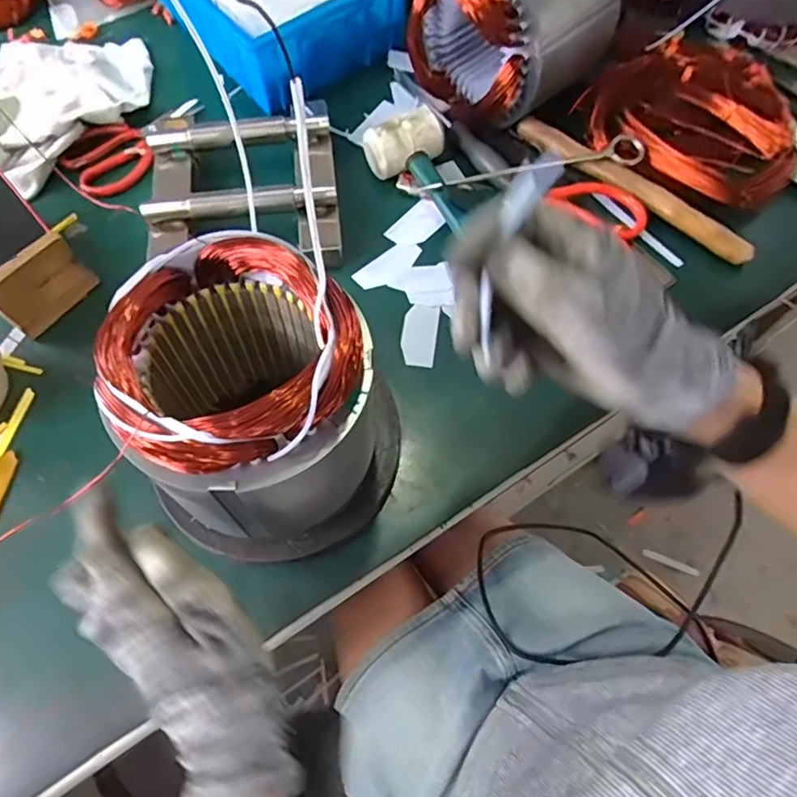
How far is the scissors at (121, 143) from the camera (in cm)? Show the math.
Edge pixels: (192, 98), (99, 201)
Real size across the view ≈ 14.7 cm
Size in the image = √((192 − 99)² + (201 − 98)²) = 139 px
Focal length ≈ 550 px
Depth = focal length × real size / size in the image = 550 × 14.7 / 139 = 58.2 cm
